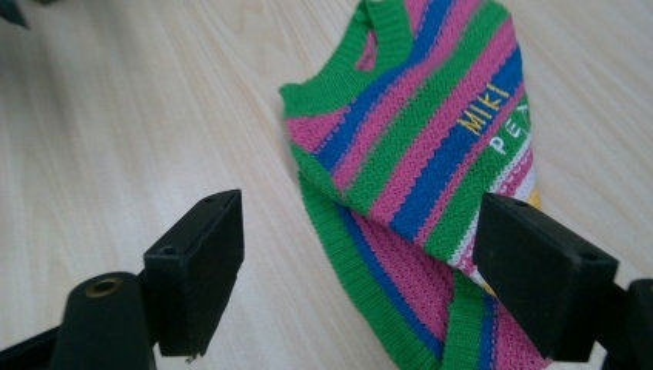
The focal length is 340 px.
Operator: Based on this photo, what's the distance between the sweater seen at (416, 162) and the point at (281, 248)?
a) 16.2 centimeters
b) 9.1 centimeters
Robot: b
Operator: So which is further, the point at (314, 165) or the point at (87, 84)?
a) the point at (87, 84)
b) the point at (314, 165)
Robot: a
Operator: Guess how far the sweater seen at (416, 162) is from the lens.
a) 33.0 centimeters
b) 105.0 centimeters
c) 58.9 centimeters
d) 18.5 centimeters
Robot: d
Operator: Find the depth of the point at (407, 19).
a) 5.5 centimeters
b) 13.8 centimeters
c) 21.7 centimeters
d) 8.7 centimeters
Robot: c
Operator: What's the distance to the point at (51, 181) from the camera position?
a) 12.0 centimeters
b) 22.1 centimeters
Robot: b
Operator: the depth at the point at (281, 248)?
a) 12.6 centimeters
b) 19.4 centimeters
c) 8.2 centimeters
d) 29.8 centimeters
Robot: b
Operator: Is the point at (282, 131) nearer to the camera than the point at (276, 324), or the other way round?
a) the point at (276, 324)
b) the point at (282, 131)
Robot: a
